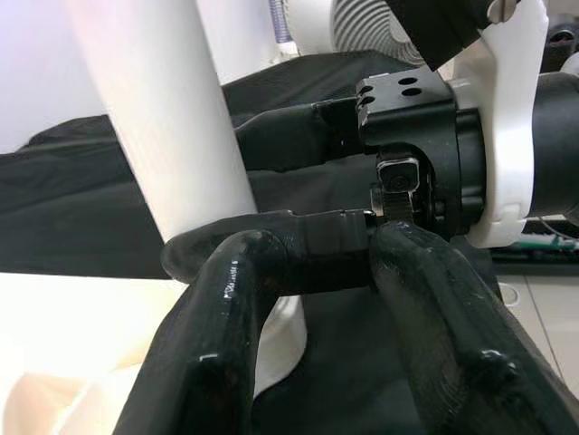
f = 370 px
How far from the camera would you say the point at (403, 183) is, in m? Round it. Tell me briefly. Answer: Relative to the camera, the point at (403, 183) sits at a depth of 0.11 m.
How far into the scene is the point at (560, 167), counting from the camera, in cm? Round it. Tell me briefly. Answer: Along the camera's viewing axis, the point at (560, 167) is 10 cm out.
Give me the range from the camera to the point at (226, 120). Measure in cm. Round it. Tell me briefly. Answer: The depth of the point at (226, 120) is 13 cm.
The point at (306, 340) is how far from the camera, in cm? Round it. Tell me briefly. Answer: The camera sees the point at (306, 340) at a depth of 16 cm.
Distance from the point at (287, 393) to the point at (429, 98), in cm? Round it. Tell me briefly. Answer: The real-world distance between the point at (429, 98) and the point at (287, 393) is approximately 12 cm.
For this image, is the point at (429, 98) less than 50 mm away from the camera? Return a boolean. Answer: false
